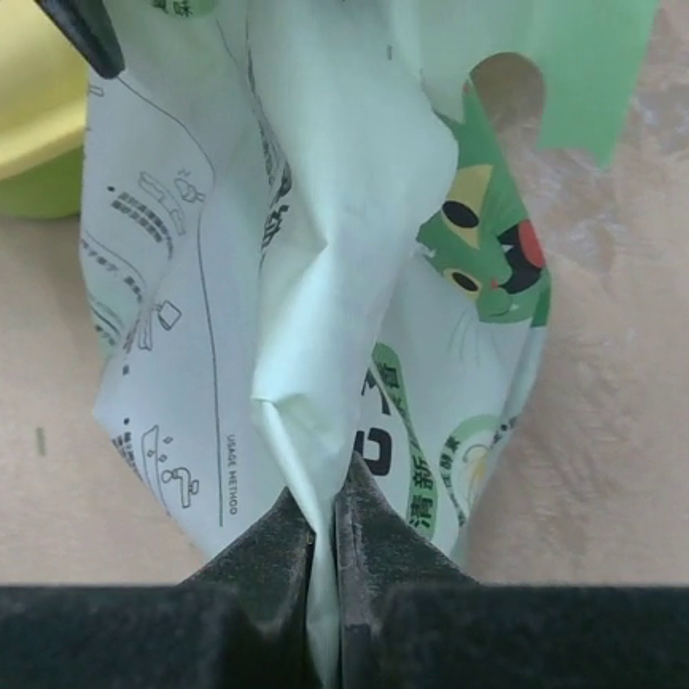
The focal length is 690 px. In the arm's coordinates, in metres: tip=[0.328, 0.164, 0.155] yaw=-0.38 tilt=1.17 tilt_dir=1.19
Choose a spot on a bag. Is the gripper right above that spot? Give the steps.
Bag: pixel (322, 287)
Going straight down, the gripper lands at: (331, 463)
Offset right in the picture ≈ -0.001 m
Offset up in the picture ≈ 0.022 m
Picture right, in the arm's axes = (cos(yaw), sin(yaw)) = (cos(-0.38), sin(-0.38)) = (0.929, -0.371)
Picture up, in the arm's axes = (-sin(yaw), cos(yaw)) = (0.371, 0.929)
Move = offset right × picture right + offset up × picture up = -0.001 × (0.929, -0.371) + 0.022 × (0.371, 0.929) = (0.007, 0.021) m
Goal = tip + move = (0.328, 0.164) + (0.007, 0.021) = (0.335, 0.185) m
Distance to move = √(0.007² + 0.021²) = 0.022 m
Lined up (within 0.02 m)? 0.022 ≥ 0.02, so no
